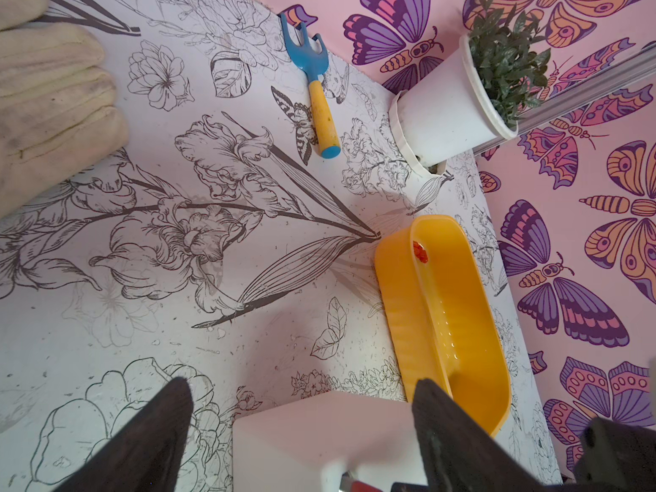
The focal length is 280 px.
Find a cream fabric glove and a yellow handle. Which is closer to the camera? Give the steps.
Cream fabric glove: at (18, 119), depth ≈ 17.8 cm
Yellow handle: at (322, 116), depth ≈ 36.0 cm
Compare the depths: 17.8 < 36.0
Answer: cream fabric glove
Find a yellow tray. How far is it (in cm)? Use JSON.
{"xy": [471, 376], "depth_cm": 41.0}
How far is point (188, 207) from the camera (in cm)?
24.2
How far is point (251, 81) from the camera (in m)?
0.326
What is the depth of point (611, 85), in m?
0.593
